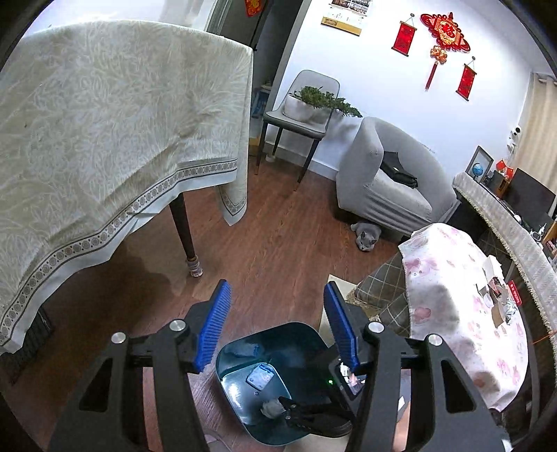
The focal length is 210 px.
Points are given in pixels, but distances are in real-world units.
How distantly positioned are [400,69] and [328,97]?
0.710 m

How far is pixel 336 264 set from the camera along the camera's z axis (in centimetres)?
100.5

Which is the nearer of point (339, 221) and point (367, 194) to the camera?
point (367, 194)

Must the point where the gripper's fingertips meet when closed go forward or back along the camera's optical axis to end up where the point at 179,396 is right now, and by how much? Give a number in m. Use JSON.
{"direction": "back", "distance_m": 0.082}

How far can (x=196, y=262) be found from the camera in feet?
2.309

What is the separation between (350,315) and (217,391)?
592 mm

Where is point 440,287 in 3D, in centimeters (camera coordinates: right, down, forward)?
(25.9, 9.1, 25.7)

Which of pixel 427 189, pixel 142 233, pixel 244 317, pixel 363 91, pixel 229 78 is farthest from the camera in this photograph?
pixel 363 91

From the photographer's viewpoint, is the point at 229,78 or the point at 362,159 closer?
the point at 229,78

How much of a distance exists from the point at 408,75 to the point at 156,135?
1.809m

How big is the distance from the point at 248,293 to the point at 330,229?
25.71 inches

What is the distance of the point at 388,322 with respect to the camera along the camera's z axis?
1.073 feet

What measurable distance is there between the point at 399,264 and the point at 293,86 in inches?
59.21

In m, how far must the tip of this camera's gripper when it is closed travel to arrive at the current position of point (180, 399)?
0.091

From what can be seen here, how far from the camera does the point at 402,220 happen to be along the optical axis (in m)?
1.149

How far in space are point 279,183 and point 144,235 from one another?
37.32 inches

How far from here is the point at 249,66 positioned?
1.031 feet

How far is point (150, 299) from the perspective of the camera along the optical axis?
23.98 inches

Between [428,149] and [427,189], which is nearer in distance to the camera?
[427,189]

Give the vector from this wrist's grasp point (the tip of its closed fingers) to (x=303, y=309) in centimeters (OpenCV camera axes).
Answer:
(10.2, 26.4, 63.7)

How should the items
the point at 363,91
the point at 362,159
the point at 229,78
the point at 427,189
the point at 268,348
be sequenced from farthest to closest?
1. the point at 363,91
2. the point at 427,189
3. the point at 362,159
4. the point at 268,348
5. the point at 229,78

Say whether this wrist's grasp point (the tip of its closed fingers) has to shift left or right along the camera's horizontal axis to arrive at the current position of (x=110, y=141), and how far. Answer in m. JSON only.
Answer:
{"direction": "left", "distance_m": 0.177}

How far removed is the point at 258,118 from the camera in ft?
9.498

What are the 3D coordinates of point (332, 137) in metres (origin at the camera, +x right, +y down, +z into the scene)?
(0.454, -0.761, 1.600)

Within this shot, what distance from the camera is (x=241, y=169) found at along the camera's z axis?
1.566 ft

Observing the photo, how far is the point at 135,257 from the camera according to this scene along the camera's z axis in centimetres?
70.4

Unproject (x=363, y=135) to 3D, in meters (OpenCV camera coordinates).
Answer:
(0.496, -0.545, 1.063)
